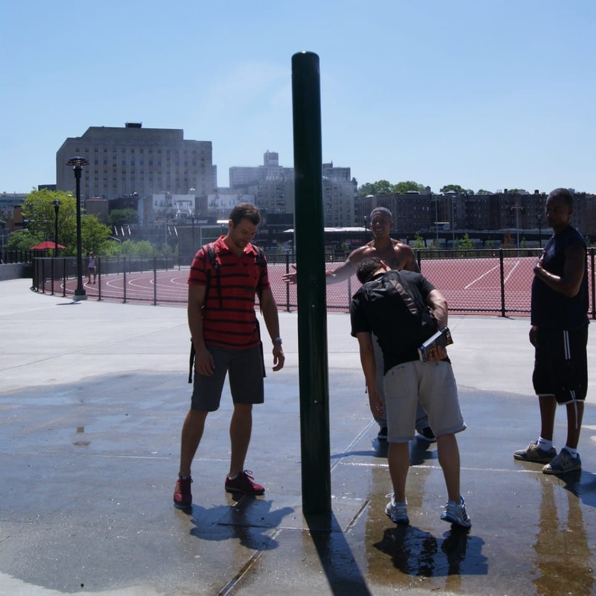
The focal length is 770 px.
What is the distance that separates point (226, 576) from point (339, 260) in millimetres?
46156

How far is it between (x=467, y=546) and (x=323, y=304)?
57.3 inches

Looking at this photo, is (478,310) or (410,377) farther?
(478,310)

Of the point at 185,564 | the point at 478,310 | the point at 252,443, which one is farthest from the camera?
the point at 478,310

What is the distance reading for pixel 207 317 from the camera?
4.61 metres

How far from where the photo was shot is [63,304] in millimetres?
22188

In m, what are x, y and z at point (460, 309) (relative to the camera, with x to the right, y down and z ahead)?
(3.61, 0.26, 17.19)

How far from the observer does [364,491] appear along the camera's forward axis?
4738mm

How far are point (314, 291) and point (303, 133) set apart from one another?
2.88 ft

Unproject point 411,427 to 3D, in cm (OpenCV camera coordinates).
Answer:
(61, 69, 411)

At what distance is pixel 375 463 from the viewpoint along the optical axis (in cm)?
536

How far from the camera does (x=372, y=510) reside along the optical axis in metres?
4.38

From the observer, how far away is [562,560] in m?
3.63

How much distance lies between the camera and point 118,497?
4.70 meters

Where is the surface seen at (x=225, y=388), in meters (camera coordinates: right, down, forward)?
(-0.79, 0.99, 8.41)

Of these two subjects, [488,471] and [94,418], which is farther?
[94,418]

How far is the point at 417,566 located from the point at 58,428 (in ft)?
12.8

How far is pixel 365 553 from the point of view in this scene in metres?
3.77

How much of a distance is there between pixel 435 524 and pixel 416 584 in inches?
30.4

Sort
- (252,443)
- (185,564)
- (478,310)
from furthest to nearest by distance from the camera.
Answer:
(478,310) → (252,443) → (185,564)

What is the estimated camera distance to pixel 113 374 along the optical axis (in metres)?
9.31

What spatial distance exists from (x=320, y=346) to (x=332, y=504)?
3.21ft

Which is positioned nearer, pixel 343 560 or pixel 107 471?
pixel 343 560
